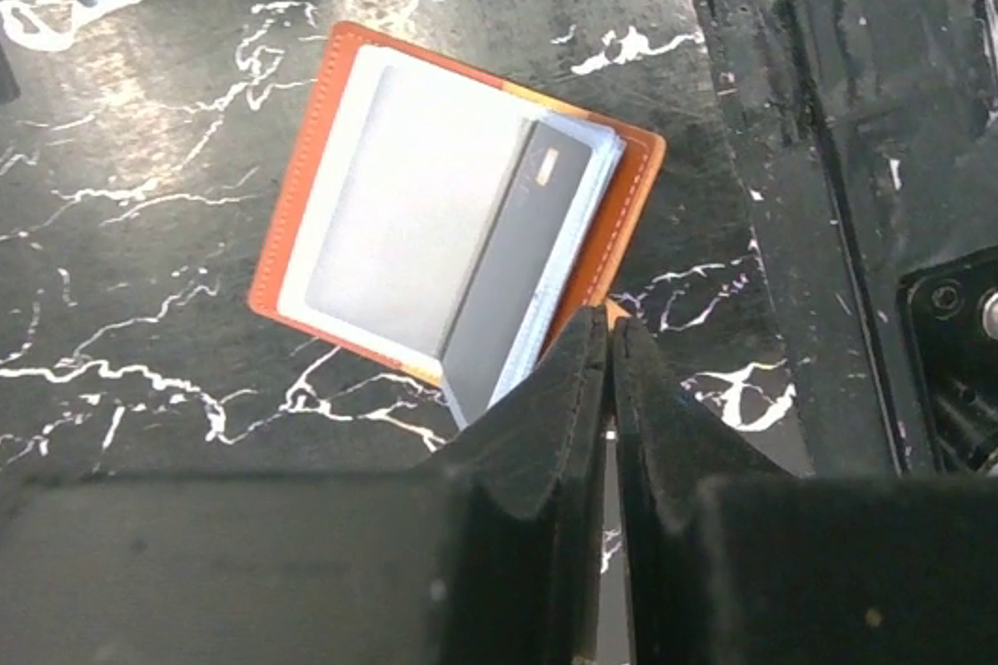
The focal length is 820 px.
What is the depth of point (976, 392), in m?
0.308
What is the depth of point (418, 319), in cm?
28.2
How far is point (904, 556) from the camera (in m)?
0.031
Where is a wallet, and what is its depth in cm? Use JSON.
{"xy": [466, 189], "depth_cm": 27.3}
